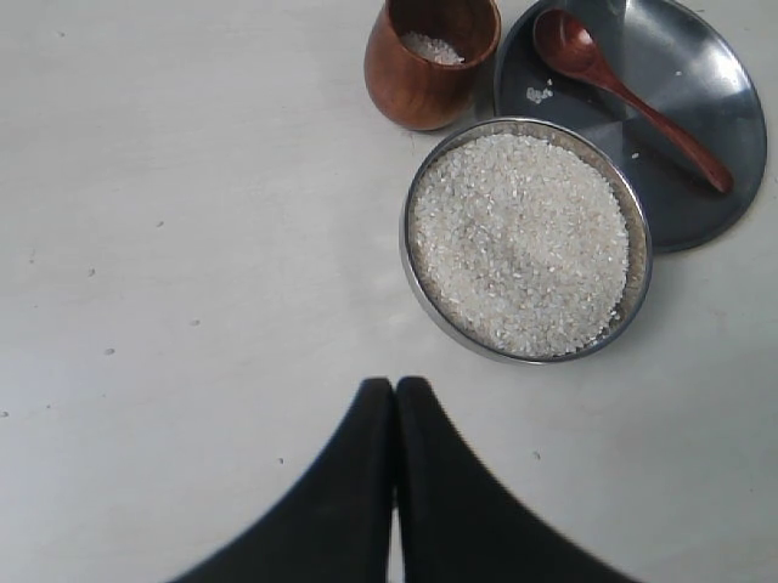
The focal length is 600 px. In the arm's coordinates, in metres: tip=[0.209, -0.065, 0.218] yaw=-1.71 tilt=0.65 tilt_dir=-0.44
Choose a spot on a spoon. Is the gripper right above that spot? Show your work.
Spoon: at (671, 131)
Where the gripper would land: (301, 421)
Error right in the image ≈ 0.244 m
Error up in the image ≈ 0.195 m
Image right, in the arm's axes = (cos(yaw), sin(yaw)) = (cos(-1.71), sin(-1.71)) = (-0.139, -0.990)
Image up, in the arm's axes = (-sin(yaw), cos(yaw)) = (0.990, -0.139)
Move = error right × image right + error up × image up = 0.244 × (-0.139, -0.990) + 0.195 × (0.990, -0.139) = (0.159, -0.269) m
Goal = tip + move = (0.209, -0.065) + (0.159, -0.269) = (0.368, -0.334) m
Distance to move = √(0.159² + (-0.269)²) = 0.312 m
Lined up (within 0.02 m)? 0.312 ≥ 0.02, so no
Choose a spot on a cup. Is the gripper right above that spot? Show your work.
Cup: at (413, 91)
Where the gripper would land: (301, 421)
Error right in the image ≈ 0.052 m
Error up in the image ≈ 0.181 m
Image right, in the arm's axes = (cos(yaw), sin(yaw)) = (cos(-1.71), sin(-1.71)) = (-0.139, -0.990)
Image up, in the arm's axes = (-sin(yaw), cos(yaw)) = (0.990, -0.139)
Move = error right × image right + error up × image up = 0.052 × (-0.139, -0.990) + 0.181 × (0.990, -0.139) = (0.172, -0.077) m
Goal = tip + move = (0.209, -0.065) + (0.172, -0.077) = (0.381, -0.142) m
Distance to move = √(0.172² + (-0.077)²) = 0.188 m
Lined up (within 0.02 m)? 0.188 ≥ 0.02, so no
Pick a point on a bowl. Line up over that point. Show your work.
Bowl: at (407, 243)
Where the gripper would land: (301, 421)
Error right in the image ≈ 0.045 m
Error up in the image ≈ 0.087 m
Image right, in the arm's axes = (cos(yaw), sin(yaw)) = (cos(-1.71), sin(-1.71)) = (-0.139, -0.990)
Image up, in the arm's axes = (-sin(yaw), cos(yaw)) = (0.990, -0.139)
Move = error right × image right + error up × image up = 0.045 × (-0.139, -0.990) + 0.087 × (0.990, -0.139) = (0.080, -0.057) m
Goal = tip + move = (0.209, -0.065) + (0.080, -0.057) = (0.289, -0.122) m
Distance to move = √(0.080² + (-0.057)²) = 0.098 m
Lined up before the move (within 0.02 m)? 0.098 ≥ 0.02, so no
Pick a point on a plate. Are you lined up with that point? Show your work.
Plate: at (699, 73)
Where the gripper would land: (301, 421)
Error right in the image ≈ 0.280 m
Error up in the image ≈ 0.248 m
Image right, in the arm's axes = (cos(yaw), sin(yaw)) = (cos(-1.71), sin(-1.71)) = (-0.139, -0.990)
Image up, in the arm's axes = (-sin(yaw), cos(yaw)) = (0.990, -0.139)
Move = error right × image right + error up × image up = 0.280 × (-0.139, -0.990) + 0.248 × (0.990, -0.139) = (0.207, -0.312) m
Goal = tip + move = (0.209, -0.065) + (0.207, -0.312) = (0.416, -0.377) m
Distance to move = √(0.207² + (-0.312)²) = 0.374 m
Lined up (within 0.02 m)? 0.374 ≥ 0.02, so no
